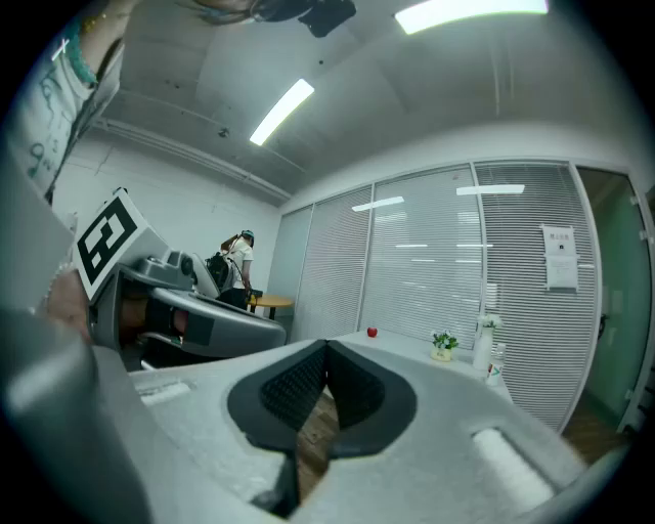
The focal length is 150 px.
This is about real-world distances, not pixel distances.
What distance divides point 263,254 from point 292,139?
2415 mm

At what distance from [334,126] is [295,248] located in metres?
2.296

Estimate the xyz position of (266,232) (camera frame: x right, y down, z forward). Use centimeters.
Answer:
(-133.8, -62.2, 316.6)

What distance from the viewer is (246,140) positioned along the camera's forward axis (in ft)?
7.593

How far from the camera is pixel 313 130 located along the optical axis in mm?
2312

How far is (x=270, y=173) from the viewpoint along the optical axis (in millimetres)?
3046

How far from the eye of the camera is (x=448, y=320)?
3.403ft

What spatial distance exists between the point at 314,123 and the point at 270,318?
331.7 cm

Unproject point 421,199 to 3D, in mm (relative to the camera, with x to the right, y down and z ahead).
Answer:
(955, -647, 1391)

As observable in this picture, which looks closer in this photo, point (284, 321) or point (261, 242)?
point (284, 321)

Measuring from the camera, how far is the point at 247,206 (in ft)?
9.612

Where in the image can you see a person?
(236,269)

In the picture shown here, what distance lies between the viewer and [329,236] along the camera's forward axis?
2.172 meters

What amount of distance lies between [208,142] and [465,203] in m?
4.107

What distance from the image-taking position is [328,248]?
213.2cm

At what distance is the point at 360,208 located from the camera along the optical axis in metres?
1.895

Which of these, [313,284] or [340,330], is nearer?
[340,330]

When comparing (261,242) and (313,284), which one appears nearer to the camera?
(313,284)
